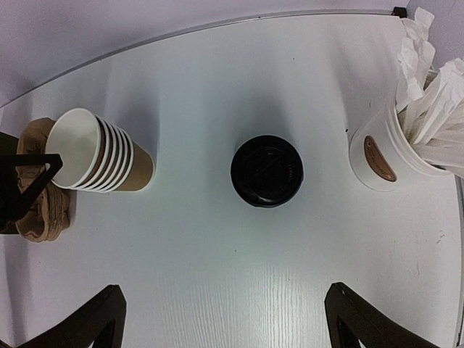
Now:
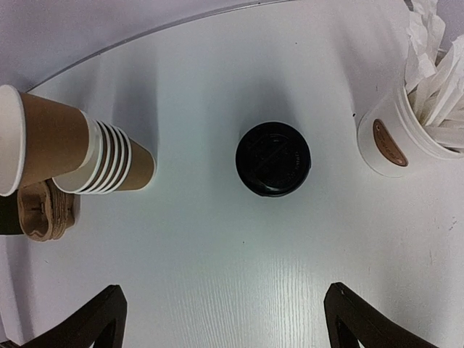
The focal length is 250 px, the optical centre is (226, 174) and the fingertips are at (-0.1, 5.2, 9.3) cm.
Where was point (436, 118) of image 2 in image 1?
[423, 137]
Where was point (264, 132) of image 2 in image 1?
[259, 145]
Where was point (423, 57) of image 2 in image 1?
[412, 81]
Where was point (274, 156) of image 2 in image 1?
[268, 168]
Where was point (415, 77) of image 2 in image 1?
[404, 99]
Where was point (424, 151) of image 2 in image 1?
[411, 167]
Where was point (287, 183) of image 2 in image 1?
[279, 194]
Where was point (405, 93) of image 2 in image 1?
[395, 112]
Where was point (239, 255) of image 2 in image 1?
[231, 263]
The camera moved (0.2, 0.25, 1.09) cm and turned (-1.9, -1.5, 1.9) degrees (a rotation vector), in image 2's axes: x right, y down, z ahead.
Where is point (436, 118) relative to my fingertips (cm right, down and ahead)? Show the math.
Match in image 1: (423, 137)
Lens distortion: too large to triangulate
Depth by eye ≈ 13.9 cm
Right of the camera ≈ 15.8 cm
Down from the camera ≈ -4.2 cm
Offset = (right, down, depth) − fingertips = (15.8, -4.2, 13.9) − (-0.1, 5.2, 9.3) = (15.9, -9.4, 4.6) cm
Between the fingers? no
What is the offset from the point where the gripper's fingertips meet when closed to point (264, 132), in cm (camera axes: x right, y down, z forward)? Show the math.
Match in image 1: (259, 145)
Lens distortion: small
With the camera's turn undone = (259, 145) rotated by (1.9, 1.5, -1.9) degrees = (265, 135)
Shift in y = 135 − 132 = 3 px, too small to triangulate
Depth by eye ≈ 28.7 cm
Right of the camera ≈ 4.5 cm
Down from the camera ≈ -5.0 cm
Offset = (right, down, depth) − fingertips = (4.5, -5.0, 28.7) − (-0.1, 5.2, 9.3) = (4.6, -10.2, 19.4) cm
Between the fingers? no
